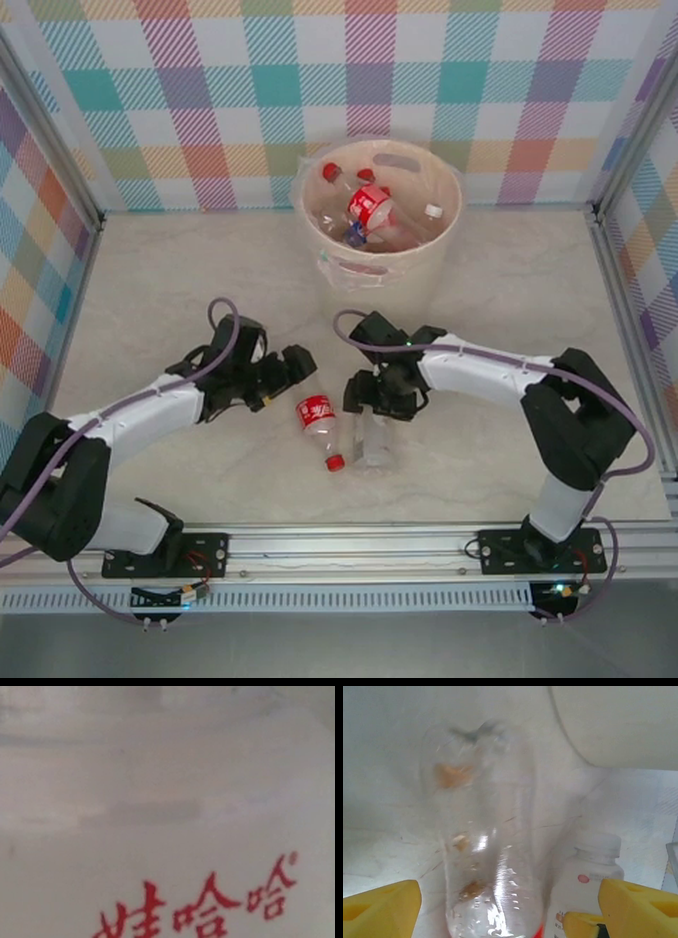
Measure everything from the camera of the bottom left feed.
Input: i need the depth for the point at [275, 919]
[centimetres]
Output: 6.0 centimetres
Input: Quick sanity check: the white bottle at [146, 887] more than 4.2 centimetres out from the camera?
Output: yes
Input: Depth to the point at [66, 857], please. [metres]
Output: 0.052 metres
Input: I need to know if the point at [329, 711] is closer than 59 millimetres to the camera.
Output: no
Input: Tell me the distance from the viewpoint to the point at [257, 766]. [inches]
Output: 2.3 inches
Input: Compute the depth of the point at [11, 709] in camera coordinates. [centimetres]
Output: 5.9 centimetres
